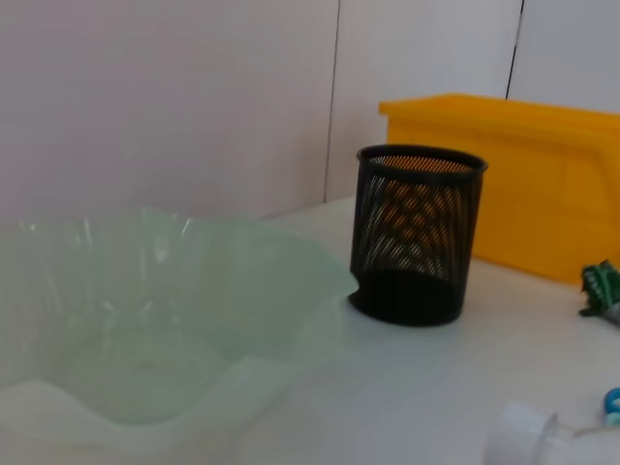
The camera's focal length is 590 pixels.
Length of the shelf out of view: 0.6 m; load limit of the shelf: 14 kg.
### Is the pen holder at pixel (x=417, y=232) more in the foreground than the point at (x=368, y=402)?
No

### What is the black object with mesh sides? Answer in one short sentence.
It is a mesh pen holder.

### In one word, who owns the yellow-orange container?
Unknown

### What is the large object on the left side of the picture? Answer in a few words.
A pale green wavy-edged bowl

### Depth of the trash can at pixel (x=412, y=281) from the viewer? No need to be exact.
370 millimeters

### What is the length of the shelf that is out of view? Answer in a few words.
0.6 m

### Checking: how far is the fruit plate at pixel (x=291, y=281) from my camera right now? No need to be exact.
363 millimeters

